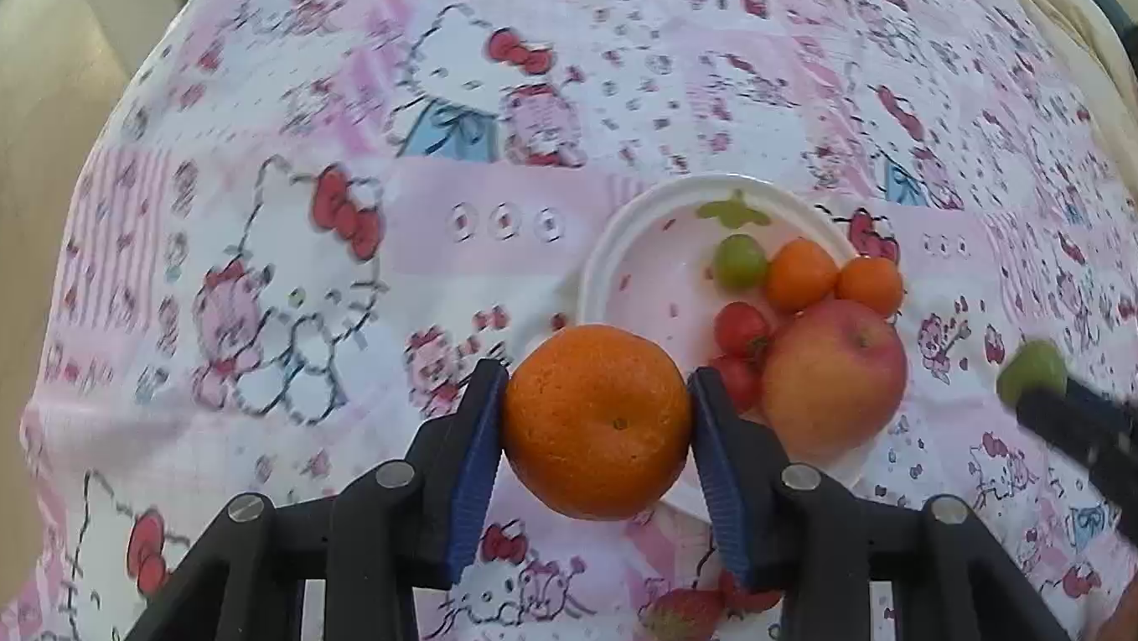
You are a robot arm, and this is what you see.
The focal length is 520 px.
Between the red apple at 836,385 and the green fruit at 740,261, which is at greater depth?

The green fruit

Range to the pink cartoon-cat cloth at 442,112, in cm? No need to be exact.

Approximately 26 cm

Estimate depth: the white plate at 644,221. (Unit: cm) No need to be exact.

Approximately 28 cm

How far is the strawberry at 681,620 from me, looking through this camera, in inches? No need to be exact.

Approximately 7 in

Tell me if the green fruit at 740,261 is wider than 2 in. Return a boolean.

False

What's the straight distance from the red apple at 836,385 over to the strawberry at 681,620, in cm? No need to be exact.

Approximately 13 cm

